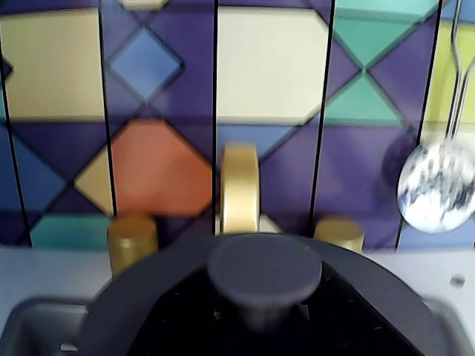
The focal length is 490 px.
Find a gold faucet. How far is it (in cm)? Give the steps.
Position in the image: (241, 189)
Endpoints: (220, 188), (259, 188)
Apparent size = 259 - 220 = 39 px
Real size ≈ 1.5 cm
Depth = focal length · real size / apparent size = 490 · 1.5 / 39 = 18.8 cm
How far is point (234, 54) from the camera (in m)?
0.241
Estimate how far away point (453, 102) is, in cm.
26.0
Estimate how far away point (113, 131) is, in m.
0.259
